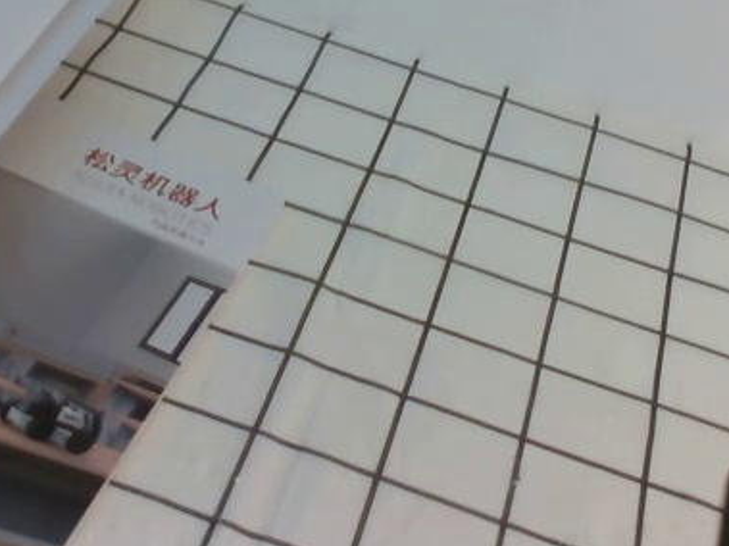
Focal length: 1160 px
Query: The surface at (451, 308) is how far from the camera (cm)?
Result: 48.9 cm from the camera.
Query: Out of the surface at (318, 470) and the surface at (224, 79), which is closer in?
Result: The surface at (318, 470) is in front.
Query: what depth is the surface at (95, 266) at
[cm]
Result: The camera is 46.2 cm from the surface at (95, 266).
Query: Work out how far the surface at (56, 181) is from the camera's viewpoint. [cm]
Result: Looks like 48.6 cm.
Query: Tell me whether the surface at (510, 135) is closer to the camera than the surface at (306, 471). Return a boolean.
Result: false
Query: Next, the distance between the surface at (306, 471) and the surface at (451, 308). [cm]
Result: The distance is about 10.4 cm.
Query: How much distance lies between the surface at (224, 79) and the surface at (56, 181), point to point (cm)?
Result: 10.6 cm
